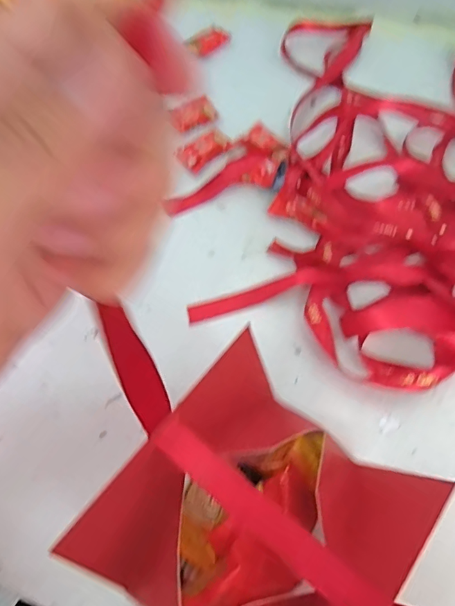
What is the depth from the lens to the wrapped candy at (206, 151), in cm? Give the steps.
Edges: (182, 166), (223, 134)
Physical size across the line of sight ≈ 5.3 cm
Apparent size = sqrt((223 - 182)^2 + (166 - 134)^2) = 52 px
Focal length ≈ 460 px
Depth = focal length * physical size / apparent size = 460 * 5.3 / 52 = 46.9 cm
